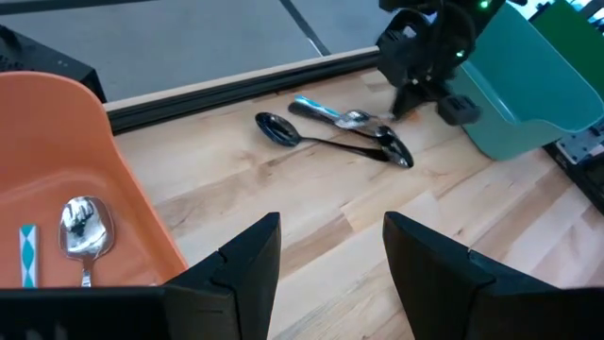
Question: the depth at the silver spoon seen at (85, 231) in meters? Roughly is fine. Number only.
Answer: 0.28

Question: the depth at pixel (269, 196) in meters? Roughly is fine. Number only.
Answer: 0.37

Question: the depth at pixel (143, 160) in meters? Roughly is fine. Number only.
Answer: 0.34

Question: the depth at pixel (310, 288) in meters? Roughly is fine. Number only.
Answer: 0.33

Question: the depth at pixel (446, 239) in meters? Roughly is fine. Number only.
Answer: 0.08

